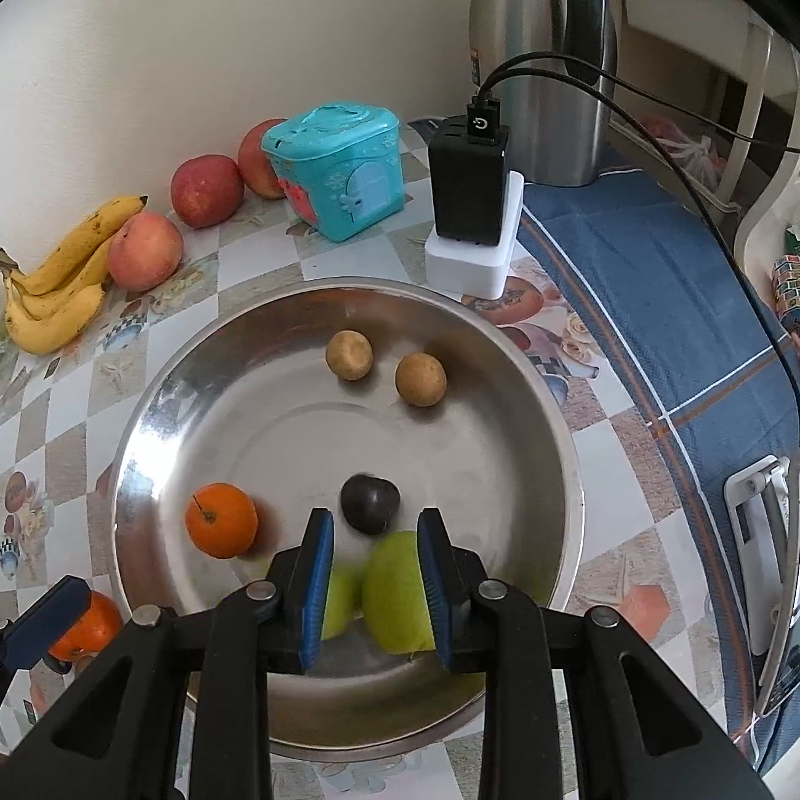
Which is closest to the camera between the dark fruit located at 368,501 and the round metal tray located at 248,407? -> the dark fruit
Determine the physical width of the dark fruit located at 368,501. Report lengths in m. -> I'd say 0.027 meters.
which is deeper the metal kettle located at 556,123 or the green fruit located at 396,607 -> I think the metal kettle.
